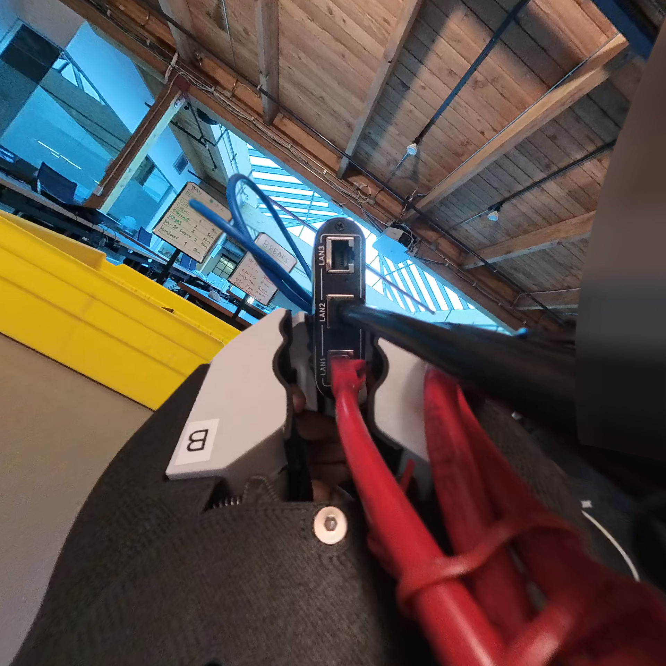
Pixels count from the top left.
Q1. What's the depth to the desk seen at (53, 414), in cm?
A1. That's 22.1 cm.

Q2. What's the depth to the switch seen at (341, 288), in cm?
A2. That's 12.2 cm.

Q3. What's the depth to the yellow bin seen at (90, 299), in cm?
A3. That's 28.5 cm.

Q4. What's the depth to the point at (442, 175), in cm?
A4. That's 341.8 cm.

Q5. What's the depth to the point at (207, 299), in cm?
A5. That's 170.5 cm.

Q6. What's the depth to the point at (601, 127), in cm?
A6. That's 217.0 cm.

